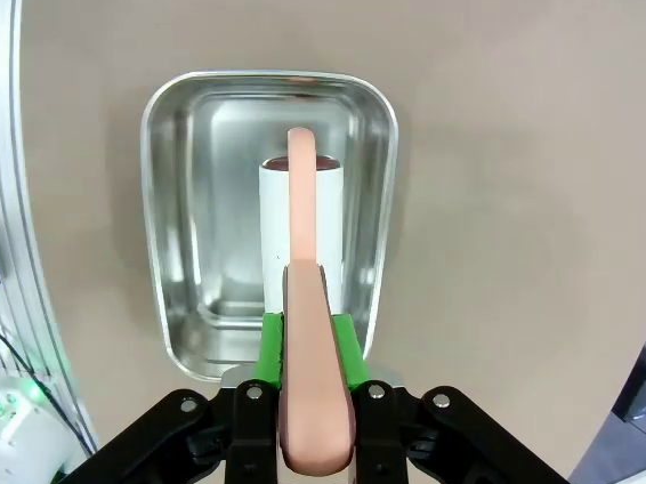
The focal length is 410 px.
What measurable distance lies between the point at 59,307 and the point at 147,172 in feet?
0.575

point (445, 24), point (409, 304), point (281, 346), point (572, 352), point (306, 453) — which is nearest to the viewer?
point (306, 453)

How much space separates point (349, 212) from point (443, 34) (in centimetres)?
13.1

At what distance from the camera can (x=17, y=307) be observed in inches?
17.31

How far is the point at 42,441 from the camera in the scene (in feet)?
1.523

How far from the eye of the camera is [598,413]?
39.7 centimetres

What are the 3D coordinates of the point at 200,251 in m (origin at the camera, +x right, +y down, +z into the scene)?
(-0.084, 0.007, 0.274)

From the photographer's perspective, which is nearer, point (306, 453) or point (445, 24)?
point (306, 453)

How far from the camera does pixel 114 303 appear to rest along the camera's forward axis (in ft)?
0.938

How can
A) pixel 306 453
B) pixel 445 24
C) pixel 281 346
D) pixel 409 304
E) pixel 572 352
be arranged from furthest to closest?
pixel 572 352 > pixel 409 304 > pixel 445 24 > pixel 281 346 > pixel 306 453

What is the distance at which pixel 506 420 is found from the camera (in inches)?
14.69

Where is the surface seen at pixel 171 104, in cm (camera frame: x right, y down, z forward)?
(-8.1, -7.4, 20.5)

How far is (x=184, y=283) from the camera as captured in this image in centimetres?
26.7

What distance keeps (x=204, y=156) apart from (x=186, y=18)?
0.293ft

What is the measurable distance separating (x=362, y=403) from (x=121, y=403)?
0.315m

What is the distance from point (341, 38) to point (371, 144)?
0.071 meters

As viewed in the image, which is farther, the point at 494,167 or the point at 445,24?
the point at 494,167

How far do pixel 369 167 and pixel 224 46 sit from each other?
0.378ft

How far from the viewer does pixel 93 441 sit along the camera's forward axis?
53.7 centimetres

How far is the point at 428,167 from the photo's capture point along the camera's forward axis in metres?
0.267

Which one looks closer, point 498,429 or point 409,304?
point 498,429

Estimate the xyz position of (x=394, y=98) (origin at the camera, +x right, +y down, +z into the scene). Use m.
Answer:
(0.045, -0.090, 0.249)

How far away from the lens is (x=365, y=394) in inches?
4.09
